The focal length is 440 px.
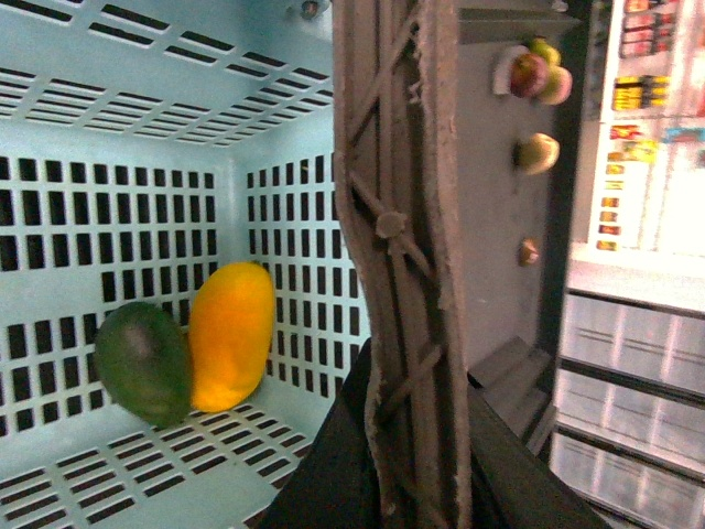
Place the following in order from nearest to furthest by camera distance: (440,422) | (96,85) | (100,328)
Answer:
(440,422) < (96,85) < (100,328)

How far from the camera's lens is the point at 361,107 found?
7.1 cm

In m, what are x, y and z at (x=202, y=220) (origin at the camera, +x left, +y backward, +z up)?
(0.120, -0.352, 0.040)

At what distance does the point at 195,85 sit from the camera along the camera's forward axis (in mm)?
227

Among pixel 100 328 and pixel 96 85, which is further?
pixel 100 328

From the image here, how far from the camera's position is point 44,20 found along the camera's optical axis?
0.16 m

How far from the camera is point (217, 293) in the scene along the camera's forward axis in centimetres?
32.3

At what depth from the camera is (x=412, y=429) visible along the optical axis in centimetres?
6.9

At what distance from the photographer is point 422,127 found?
0.07 meters

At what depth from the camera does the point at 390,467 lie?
0.07 meters

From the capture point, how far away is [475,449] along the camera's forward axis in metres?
0.07

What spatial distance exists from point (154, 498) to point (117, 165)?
0.712ft

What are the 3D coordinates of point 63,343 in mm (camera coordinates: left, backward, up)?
(193, -291, -48)

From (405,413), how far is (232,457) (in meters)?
0.27

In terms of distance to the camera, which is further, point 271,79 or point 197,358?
point 197,358

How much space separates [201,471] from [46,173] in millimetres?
213

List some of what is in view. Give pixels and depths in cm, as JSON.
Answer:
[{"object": "joined handles", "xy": [401, 254], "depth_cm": 7.0}, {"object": "mango", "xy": [232, 332], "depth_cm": 32.4}, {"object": "avocado", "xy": [141, 360], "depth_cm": 28.7}]

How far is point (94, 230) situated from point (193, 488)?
18.2cm
